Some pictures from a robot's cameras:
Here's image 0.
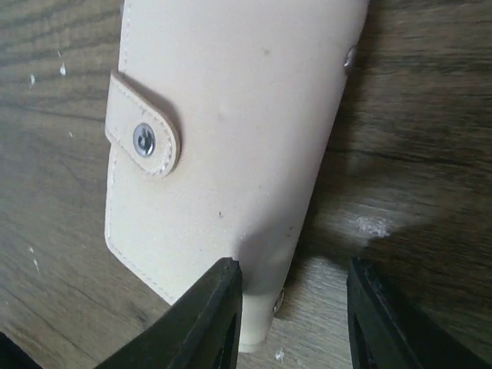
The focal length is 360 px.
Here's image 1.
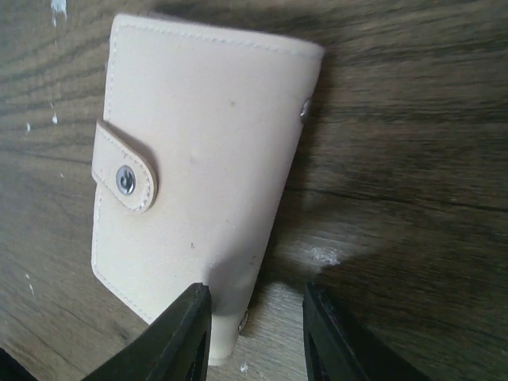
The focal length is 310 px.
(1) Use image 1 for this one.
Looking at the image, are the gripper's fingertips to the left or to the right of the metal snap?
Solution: Right.
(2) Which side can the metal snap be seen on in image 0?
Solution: Left.
